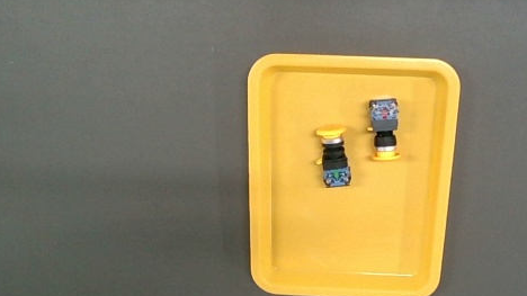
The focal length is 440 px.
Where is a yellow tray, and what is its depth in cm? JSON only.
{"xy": [366, 239], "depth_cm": 62.9}
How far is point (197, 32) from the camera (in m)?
0.57
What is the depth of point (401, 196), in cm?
61.0
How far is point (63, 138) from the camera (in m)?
0.61
